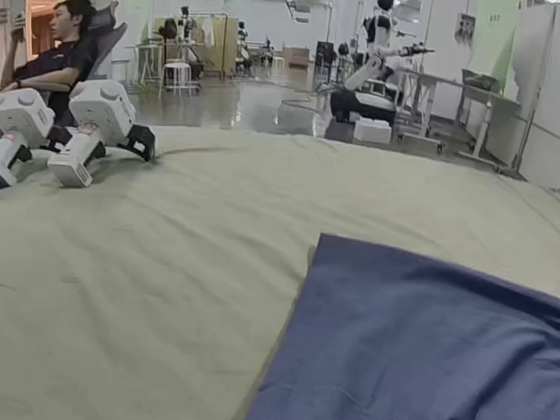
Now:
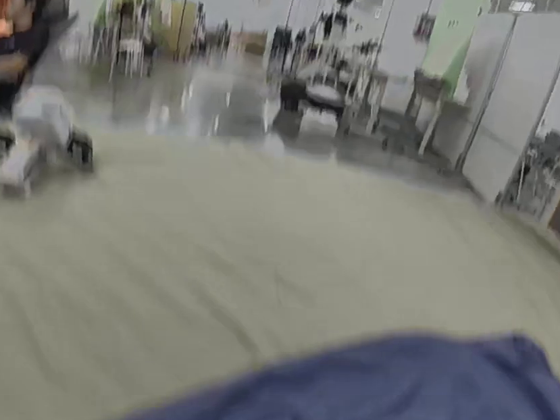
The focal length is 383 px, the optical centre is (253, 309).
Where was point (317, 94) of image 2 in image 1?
[367, 102]
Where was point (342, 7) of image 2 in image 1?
[383, 11]
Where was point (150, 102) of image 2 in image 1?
[201, 119]
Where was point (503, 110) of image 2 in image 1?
[554, 104]
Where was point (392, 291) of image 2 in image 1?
[491, 267]
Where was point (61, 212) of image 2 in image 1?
[124, 196]
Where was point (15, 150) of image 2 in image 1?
[73, 142]
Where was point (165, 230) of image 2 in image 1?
[240, 210]
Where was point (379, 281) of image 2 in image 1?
[476, 258]
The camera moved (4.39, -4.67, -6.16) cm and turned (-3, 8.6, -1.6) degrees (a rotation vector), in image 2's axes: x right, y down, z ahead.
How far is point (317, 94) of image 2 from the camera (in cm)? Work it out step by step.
Same point in image 1: (367, 102)
Lens distortion: too large to triangulate
Estimated depth ≈ 350.0 cm
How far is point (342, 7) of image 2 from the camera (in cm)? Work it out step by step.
Same point in image 1: (383, 11)
Lens distortion: too large to triangulate
Estimated depth ≈ 305.2 cm
